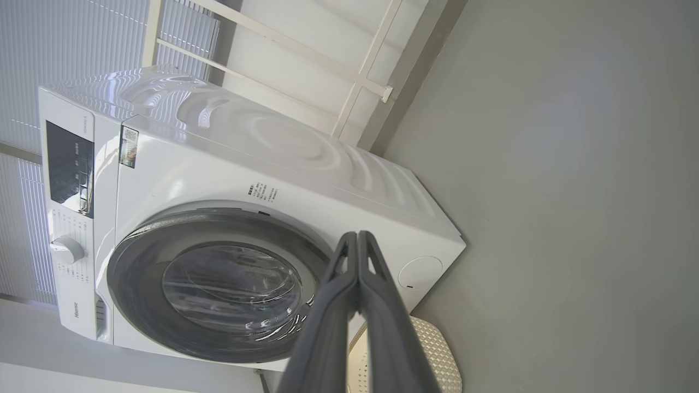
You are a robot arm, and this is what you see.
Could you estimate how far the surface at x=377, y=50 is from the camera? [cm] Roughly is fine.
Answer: 102 cm
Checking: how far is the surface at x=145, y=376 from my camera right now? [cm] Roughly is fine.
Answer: 145 cm
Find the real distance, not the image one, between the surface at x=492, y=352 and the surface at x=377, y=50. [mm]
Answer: 1026 mm
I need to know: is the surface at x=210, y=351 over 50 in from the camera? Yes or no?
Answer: no
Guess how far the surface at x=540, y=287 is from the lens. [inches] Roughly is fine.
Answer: 16 in
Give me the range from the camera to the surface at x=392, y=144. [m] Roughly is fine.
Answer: 1.11 m
